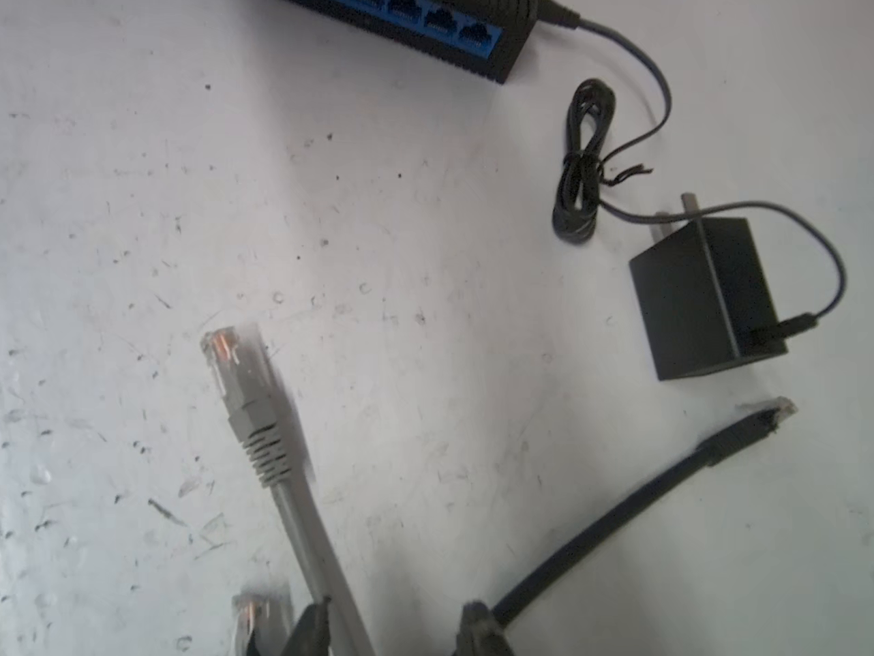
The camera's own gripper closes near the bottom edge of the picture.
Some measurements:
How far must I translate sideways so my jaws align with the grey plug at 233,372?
Looks like 4.7 centimeters to the left.
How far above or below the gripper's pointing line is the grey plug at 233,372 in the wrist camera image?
About 2.4 centimeters up.
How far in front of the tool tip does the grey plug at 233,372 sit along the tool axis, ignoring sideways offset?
Approx. 6.0 centimeters.
